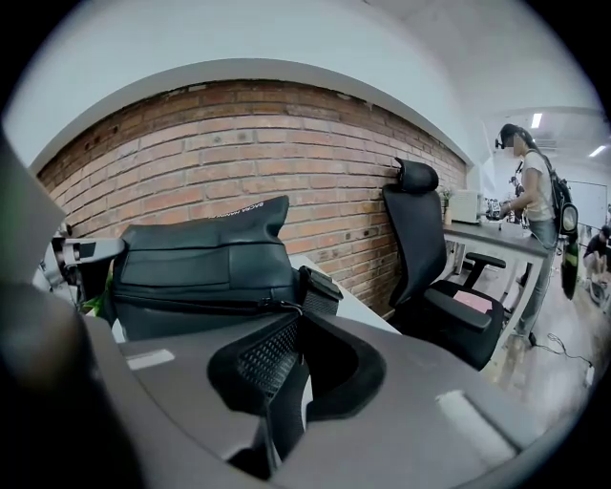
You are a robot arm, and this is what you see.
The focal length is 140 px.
(1) How far is the surface at (182, 294) to the chair seen at (433, 275) (millimetres)?
Solution: Approx. 989 millimeters
(2) Is the surface at (384, 268) out past 1000 millimeters from the camera? Yes or no?
Solution: No
(3) what depth is the chair seen at (433, 275) at
Measure in millimetres.
Solution: Approx. 629 millimeters
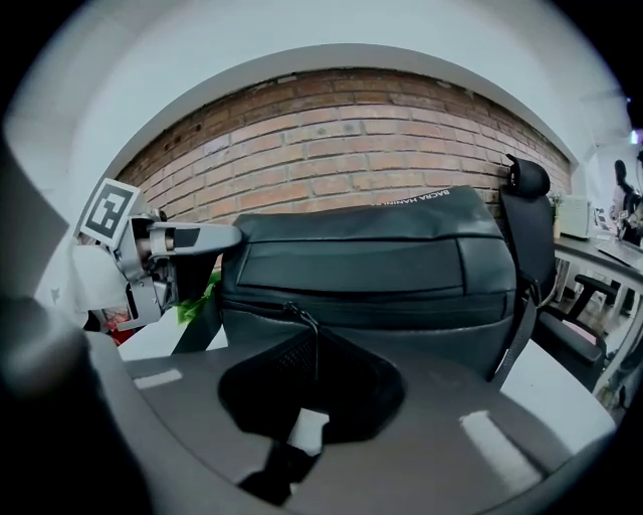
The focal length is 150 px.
(4) How far is the surface at (354, 115) to the zipper seen at (422, 314) (millimetres)?
Solution: Approx. 549 millimeters
(5) Is the surface at (365, 245) out past 80 millimeters from the camera? Yes or no?
Solution: Yes
(6) what depth is the zipper seen at (422, 314) at
Measure in millimetres.
Solution: Approx. 104 millimeters
